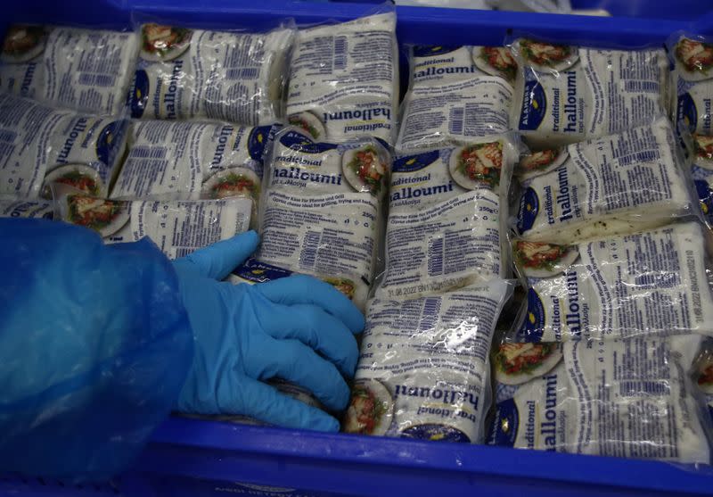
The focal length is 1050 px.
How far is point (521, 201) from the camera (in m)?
0.810
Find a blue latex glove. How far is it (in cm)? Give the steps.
Position in the image: (265, 340)
Opposite edges: (174, 265), (345, 404)
Size in the image = √((345 - 174)² + (404 - 265)²) = 220 px
Real size ≈ 15.0 cm
Depth = focal length × real size / size in the image = 1050 × 15.0 / 220 = 71.6 cm
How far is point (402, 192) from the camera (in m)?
0.806
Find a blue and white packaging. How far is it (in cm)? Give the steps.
Position in the image: (608, 188)
Opposite edges: (513, 220), (686, 163)
Size in the image = √((686 - 513)² + (220 - 163)²) = 182 px
Real size ≈ 13.5 cm
Depth = focal length × real size / size in the image = 1050 × 13.5 / 182 = 77.9 cm
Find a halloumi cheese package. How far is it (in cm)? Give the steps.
Position in the image: (157, 219)
Opposite edges: (55, 211), (248, 226)
Size in the image = √((248 - 55)² + (226 - 211)²) = 194 px
Real size ≈ 14.5 cm
Depth = focal length × real size / size in the image = 1050 × 14.5 / 194 = 78.5 cm
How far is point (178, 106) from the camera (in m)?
0.883
